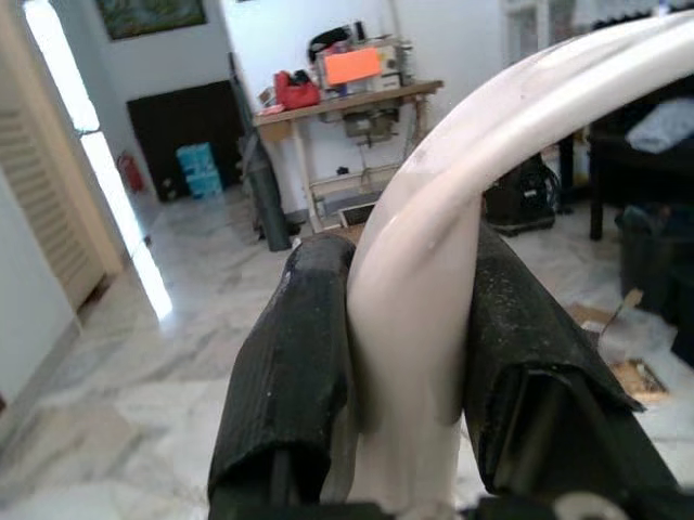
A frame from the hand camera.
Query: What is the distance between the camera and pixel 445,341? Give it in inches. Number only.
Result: 2.6
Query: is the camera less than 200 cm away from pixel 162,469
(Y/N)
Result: Y
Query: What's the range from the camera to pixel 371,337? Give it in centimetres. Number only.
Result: 6.7
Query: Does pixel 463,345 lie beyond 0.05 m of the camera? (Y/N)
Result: Y
